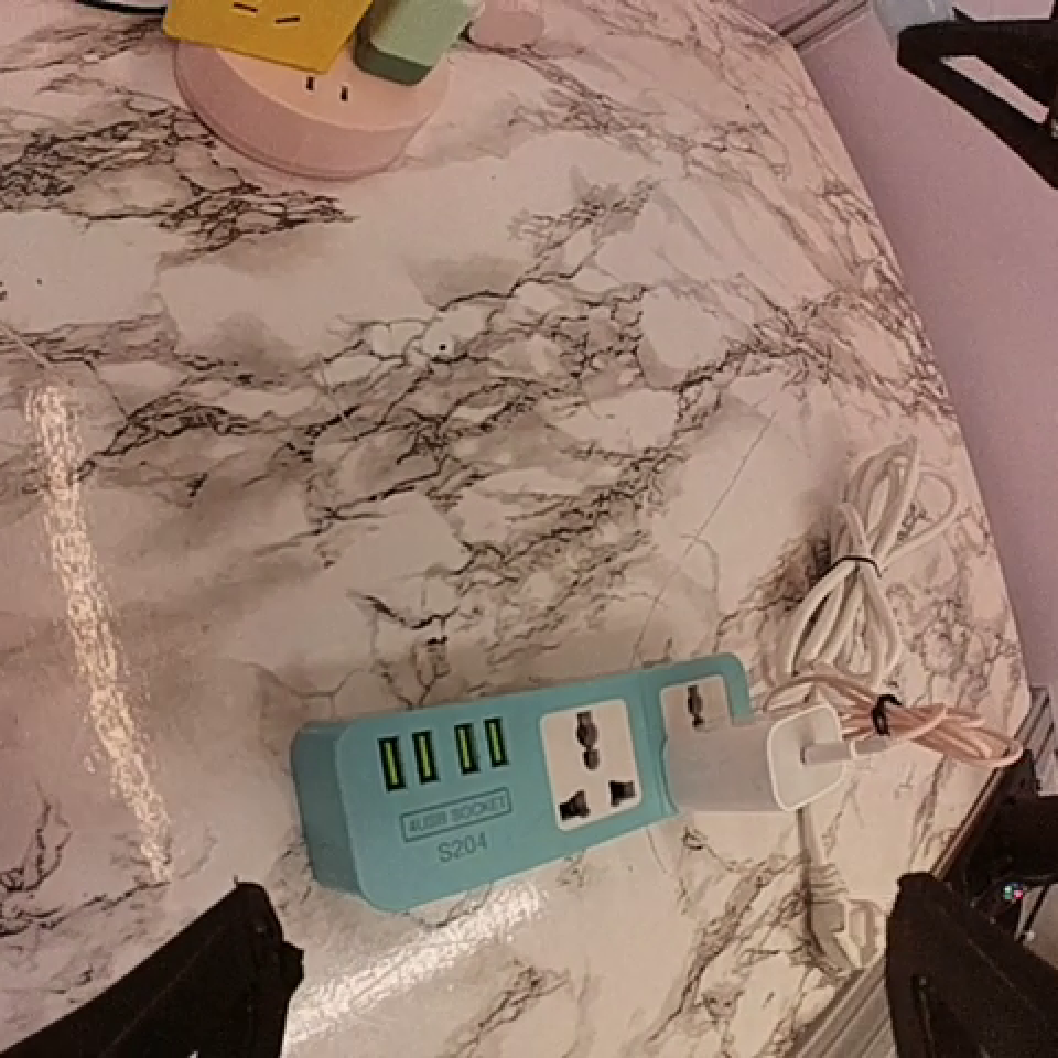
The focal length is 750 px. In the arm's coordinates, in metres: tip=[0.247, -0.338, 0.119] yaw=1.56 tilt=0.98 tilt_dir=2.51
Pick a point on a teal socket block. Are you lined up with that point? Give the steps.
Teal socket block: at (439, 803)
Going straight down, the gripper lands at: (329, 859)
Offset right in the picture: about 0.026 m
Offset up in the picture: about 0.015 m
Picture right, in the arm's axes = (cos(yaw), sin(yaw)) = (cos(1.56), sin(1.56)) = (0.011, 1.000)
Picture up, in the arm's axes = (-sin(yaw), cos(yaw)) = (-1.000, 0.011)
Move = offset right * picture right + offset up * picture up = 0.026 * (0.011, 1.000) + 0.015 * (-1.000, 0.011) = (-0.015, 0.026) m
Goal = tip + move = (0.247, -0.338) + (-0.015, 0.026) = (0.232, -0.312) m
Length of the move = sqrt((-0.015)^2 + 0.026^2) = 0.030 m
Lined up (within 0.02 m)? 0.030 >= 0.02, so no
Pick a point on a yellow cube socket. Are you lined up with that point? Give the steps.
Yellow cube socket: at (303, 34)
Going straight down, the gripper lands at: (329, 859)
Offset right in the picture: about -0.051 m
Offset up in the picture: about 0.231 m
Picture right, in the arm's axes = (cos(yaw), sin(yaw)) = (cos(1.56), sin(1.56)) = (0.011, 1.000)
Picture up, in the arm's axes = (-sin(yaw), cos(yaw)) = (-1.000, 0.011)
Move = offset right * picture right + offset up * picture up = -0.051 * (0.011, 1.000) + 0.231 * (-1.000, 0.011) = (-0.232, -0.048) m
Goal = tip + move = (0.247, -0.338) + (-0.232, -0.048) = (0.015, -0.386) m
Length of the move = sqrt((-0.232)^2 + (-0.048)^2) = 0.237 m
Lined up (within 0.02 m)? 0.237 >= 0.02, so no
